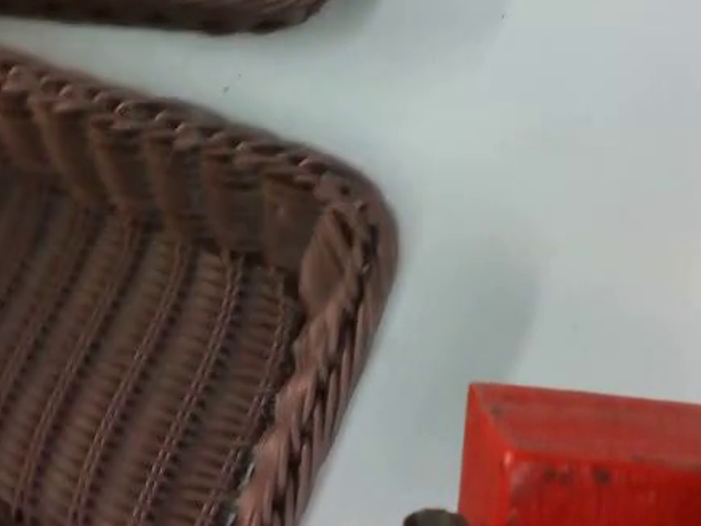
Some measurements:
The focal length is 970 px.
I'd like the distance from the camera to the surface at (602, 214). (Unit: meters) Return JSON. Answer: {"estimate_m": 0.385}
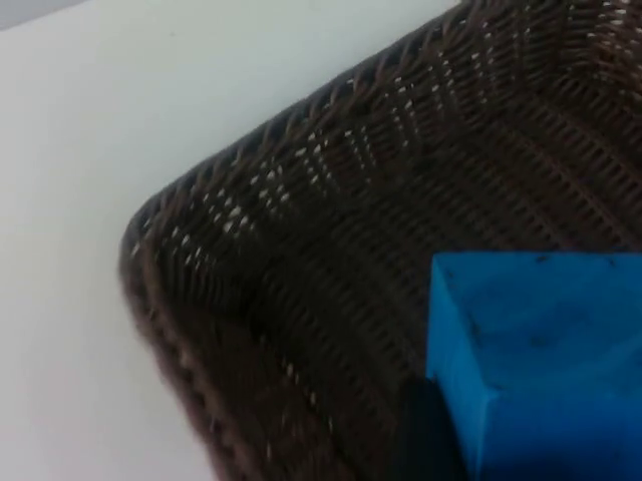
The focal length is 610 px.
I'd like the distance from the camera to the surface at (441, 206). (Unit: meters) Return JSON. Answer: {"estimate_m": 0.298}
